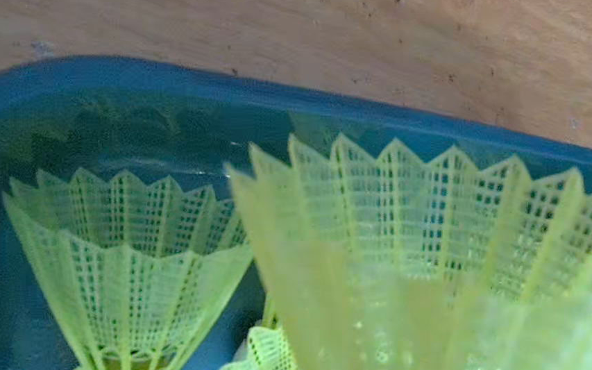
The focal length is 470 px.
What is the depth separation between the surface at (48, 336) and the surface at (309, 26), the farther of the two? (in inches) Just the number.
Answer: 1.2
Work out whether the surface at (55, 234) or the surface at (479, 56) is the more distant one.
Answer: surface at (479, 56)
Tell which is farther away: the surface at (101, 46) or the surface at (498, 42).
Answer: surface at (498, 42)
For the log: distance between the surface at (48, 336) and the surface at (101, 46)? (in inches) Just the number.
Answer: 3.4
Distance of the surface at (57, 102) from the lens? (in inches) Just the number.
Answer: 4.4
